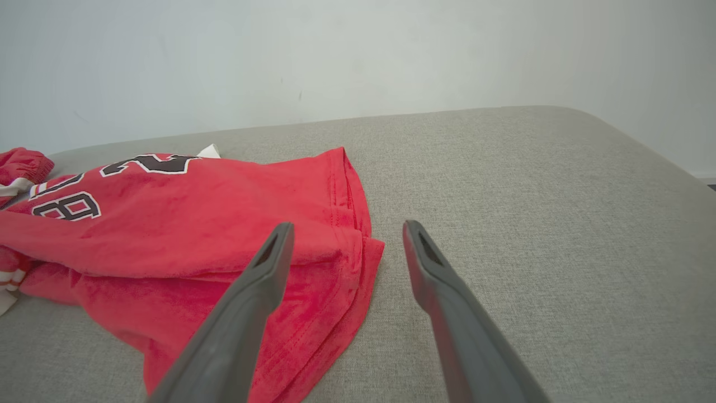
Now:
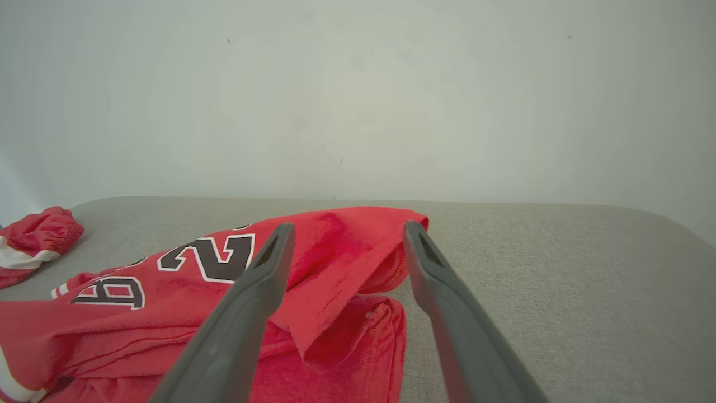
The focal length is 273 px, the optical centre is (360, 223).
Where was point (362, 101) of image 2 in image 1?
[314, 28]
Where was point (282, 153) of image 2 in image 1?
[241, 90]
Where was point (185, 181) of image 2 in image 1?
[143, 131]
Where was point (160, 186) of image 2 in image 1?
[117, 140]
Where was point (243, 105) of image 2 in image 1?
[196, 41]
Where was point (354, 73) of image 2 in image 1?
out of view
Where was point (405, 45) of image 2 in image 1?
out of view
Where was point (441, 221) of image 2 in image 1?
[392, 121]
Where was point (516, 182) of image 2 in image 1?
[460, 101]
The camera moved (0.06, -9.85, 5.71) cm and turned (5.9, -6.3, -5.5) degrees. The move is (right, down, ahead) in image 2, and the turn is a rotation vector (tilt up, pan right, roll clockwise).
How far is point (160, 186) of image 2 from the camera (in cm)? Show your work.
Match in image 1: (117, 140)
Lens distortion: too large to triangulate
Estimated depth: about 71.2 cm
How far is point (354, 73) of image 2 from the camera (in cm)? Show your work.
Match in image 1: out of view, so can't triangulate
Estimated depth: about 47.6 cm
